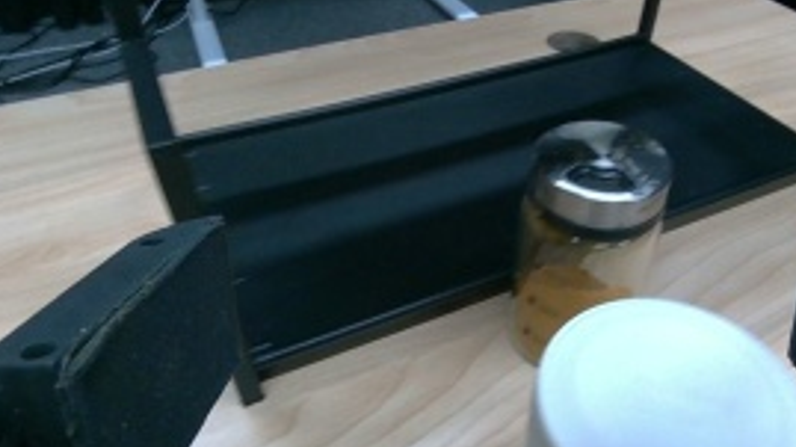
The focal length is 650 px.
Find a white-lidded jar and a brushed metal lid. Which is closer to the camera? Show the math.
White-lidded jar: at (670, 442), depth ≈ 11.1 cm
Brushed metal lid: at (602, 176), depth ≈ 22.7 cm
Comparison: 11.1 < 22.7
Closer to the camera: white-lidded jar
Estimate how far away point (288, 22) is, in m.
2.282
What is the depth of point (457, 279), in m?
0.319
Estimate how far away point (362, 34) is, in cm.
223.3
